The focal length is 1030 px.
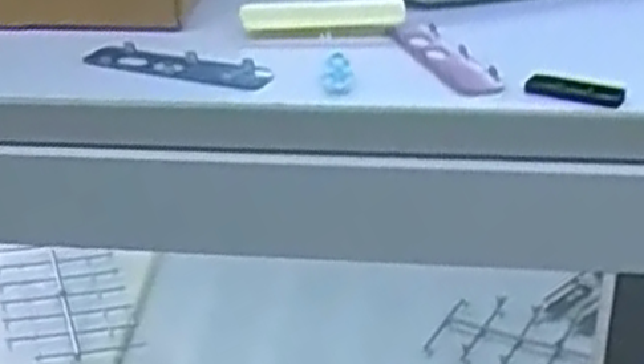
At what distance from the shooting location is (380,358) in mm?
1086

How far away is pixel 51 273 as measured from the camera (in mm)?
1094

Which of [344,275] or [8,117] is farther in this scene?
[344,275]

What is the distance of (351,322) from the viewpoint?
108.2 cm

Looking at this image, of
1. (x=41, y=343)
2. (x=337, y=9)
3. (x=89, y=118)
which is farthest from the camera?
(x=41, y=343)

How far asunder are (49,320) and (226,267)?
0.195 metres

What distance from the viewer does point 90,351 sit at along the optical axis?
1.025 meters

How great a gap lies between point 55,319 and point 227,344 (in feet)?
0.608

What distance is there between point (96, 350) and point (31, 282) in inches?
5.04

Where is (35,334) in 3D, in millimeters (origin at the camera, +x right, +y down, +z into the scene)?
(-296, 157, 1045)

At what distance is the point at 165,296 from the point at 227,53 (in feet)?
2.359

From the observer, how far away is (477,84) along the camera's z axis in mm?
377

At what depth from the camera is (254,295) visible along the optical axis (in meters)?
1.092

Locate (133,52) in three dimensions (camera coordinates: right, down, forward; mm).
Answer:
(-75, -52, 409)

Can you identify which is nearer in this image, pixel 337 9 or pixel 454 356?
pixel 337 9

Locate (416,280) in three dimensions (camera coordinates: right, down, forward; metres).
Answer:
(0.095, 0.100, 1.055)

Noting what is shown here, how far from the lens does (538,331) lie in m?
1.044

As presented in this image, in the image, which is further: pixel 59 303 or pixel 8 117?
pixel 59 303

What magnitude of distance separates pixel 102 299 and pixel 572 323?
0.485 meters

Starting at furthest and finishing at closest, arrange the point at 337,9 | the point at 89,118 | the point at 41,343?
the point at 41,343 > the point at 337,9 > the point at 89,118

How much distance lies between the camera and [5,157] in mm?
381

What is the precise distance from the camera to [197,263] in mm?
1055

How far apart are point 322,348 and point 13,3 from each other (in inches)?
25.96
